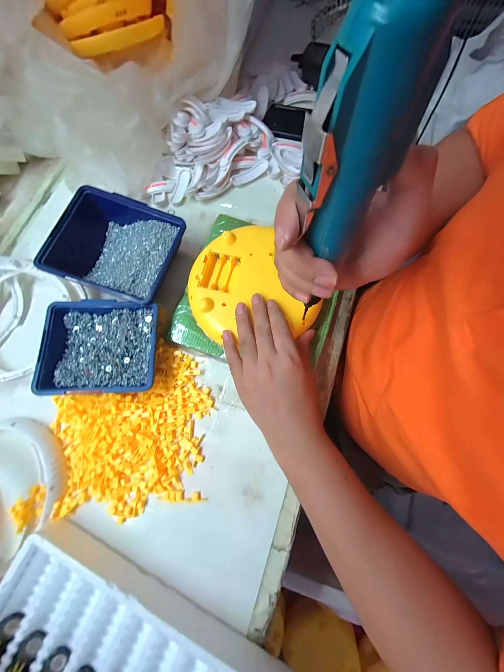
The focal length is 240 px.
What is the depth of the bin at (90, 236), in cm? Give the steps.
Edge pixels: (56, 222), (171, 264)
Real size ≈ 18.1 cm
Apparent size = sqrt((171 - 56)^2 + (264 - 222)^2) = 122 px
Depth = focal length * real size / apparent size = 240 * 18.1 / 122 = 35.6 cm
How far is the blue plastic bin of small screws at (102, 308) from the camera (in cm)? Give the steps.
Edge pixels: (39, 350), (156, 350)
Real size ≈ 15.7 cm
Apparent size = 156 - 39 = 117 px
Depth = focal length * real size / apparent size = 240 * 15.7 / 117 = 32.2 cm
